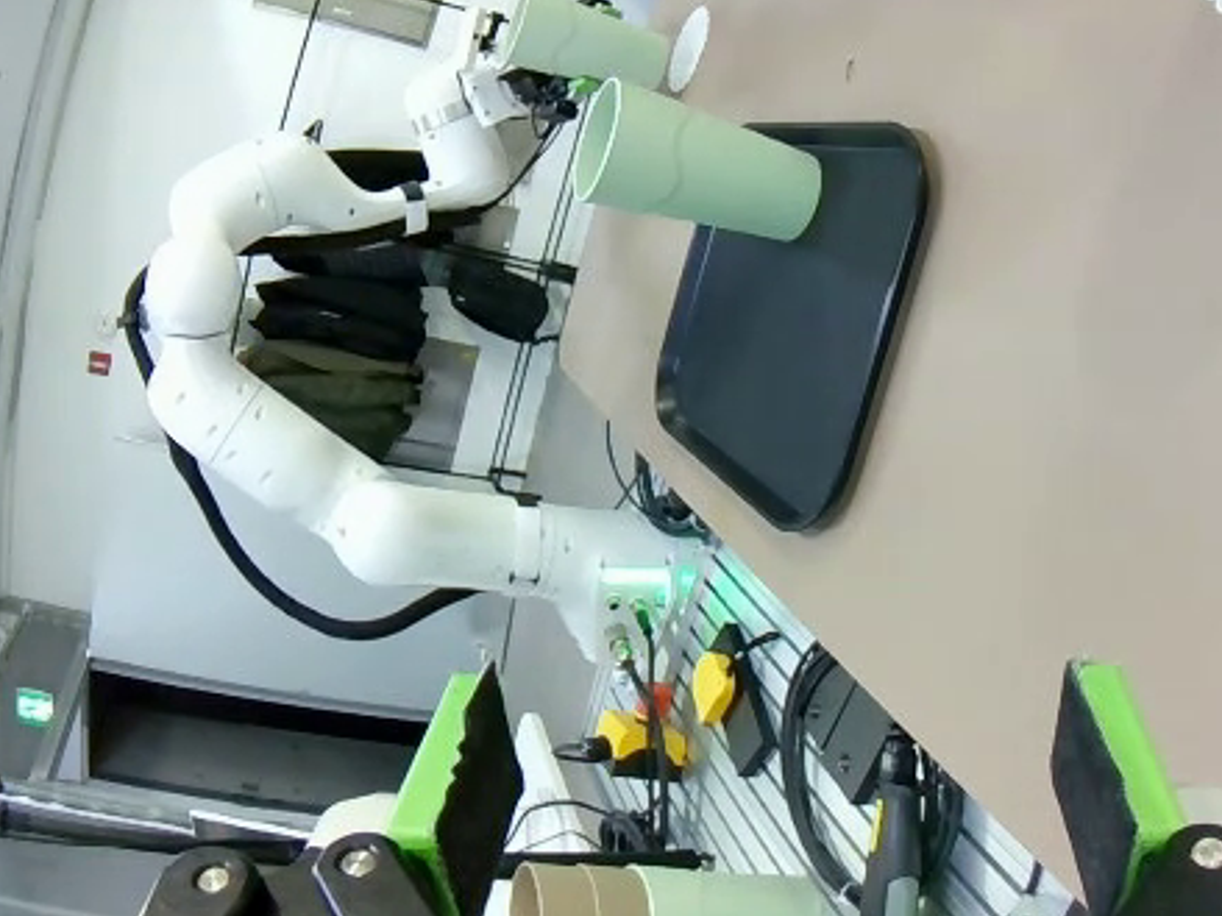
In this photo, would you say the mint cup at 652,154 is down or up from the black tray at 783,327?
(A) up
(B) down
A
width of the mint cup less than 4.8cm?
(A) No
(B) Yes
A
